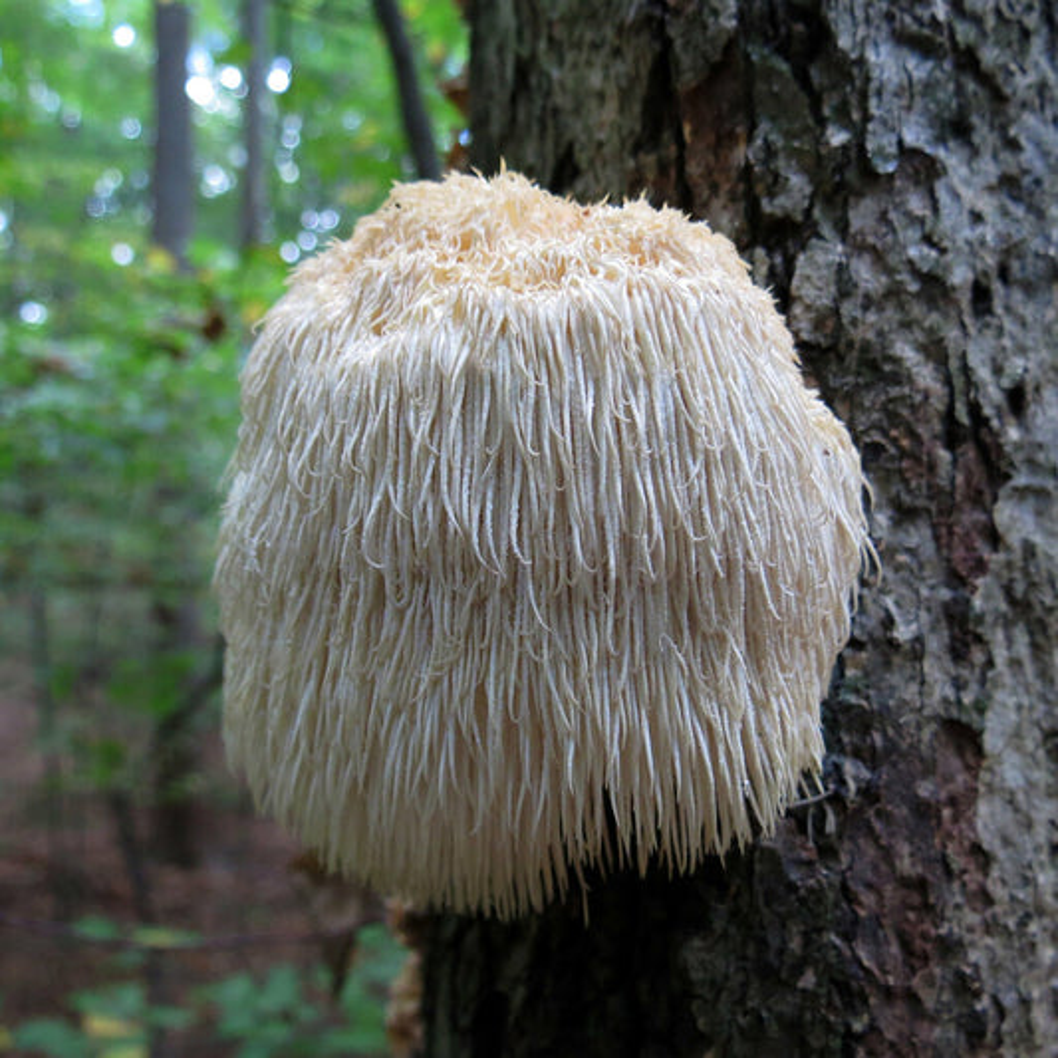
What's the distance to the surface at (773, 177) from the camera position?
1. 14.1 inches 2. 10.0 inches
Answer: 1.
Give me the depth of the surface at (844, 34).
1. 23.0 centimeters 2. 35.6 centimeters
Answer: 2.
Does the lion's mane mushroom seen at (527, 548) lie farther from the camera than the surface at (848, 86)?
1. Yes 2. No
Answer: 2.
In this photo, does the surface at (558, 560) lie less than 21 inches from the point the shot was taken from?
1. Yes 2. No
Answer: 1.
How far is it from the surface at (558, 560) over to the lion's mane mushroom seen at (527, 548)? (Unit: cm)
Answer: 0.9 centimeters
